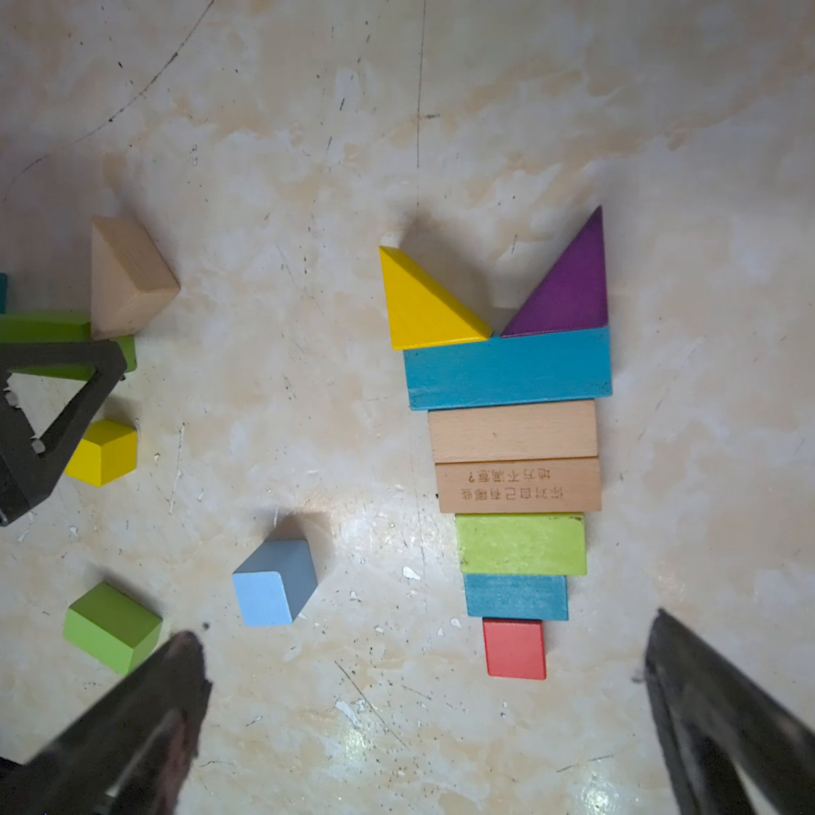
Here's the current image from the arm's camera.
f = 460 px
Query: How far laterally do the gripper fingers have to travel to be aligned with the red square located at (x=512, y=638)?
A. left: 41 millimeters B. right: 41 millimeters
Result: B
Query: How far laterally do the gripper fingers have to travel to be aligned with the teal block located at (x=544, y=366)?
A. right: 49 millimeters B. left: 49 millimeters
Result: A
Query: tcp to the red square located at (x=512, y=638) along the approach axis, how far
A. 205 millimeters B. 42 millimeters C. 93 millimeters D. 451 millimeters
Result: C
